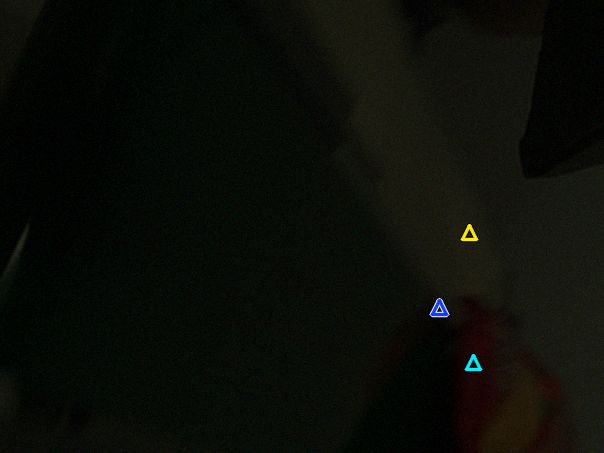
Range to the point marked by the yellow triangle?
Approx. 0.646 meters
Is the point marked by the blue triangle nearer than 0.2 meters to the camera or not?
No
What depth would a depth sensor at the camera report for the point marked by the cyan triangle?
Approx. 0.329 meters
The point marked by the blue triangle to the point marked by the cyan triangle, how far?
Approx. 0.035 meters
